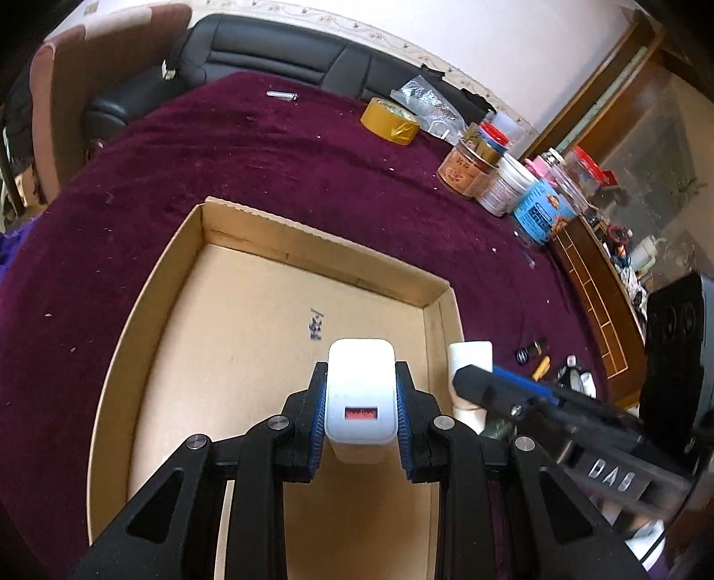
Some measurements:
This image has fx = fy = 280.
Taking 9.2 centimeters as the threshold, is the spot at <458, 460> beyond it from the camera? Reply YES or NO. NO
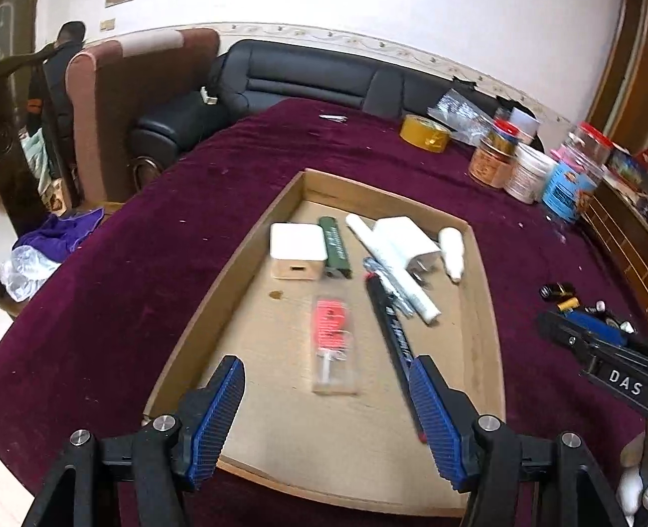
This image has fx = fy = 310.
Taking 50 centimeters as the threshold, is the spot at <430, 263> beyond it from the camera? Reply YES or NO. NO
